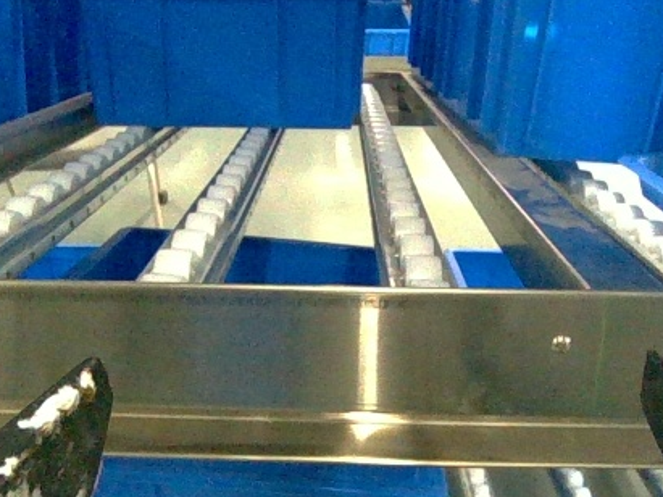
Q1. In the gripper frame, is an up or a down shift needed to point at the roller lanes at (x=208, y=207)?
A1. Down.

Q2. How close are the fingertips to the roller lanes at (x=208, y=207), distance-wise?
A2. 16.7 inches.

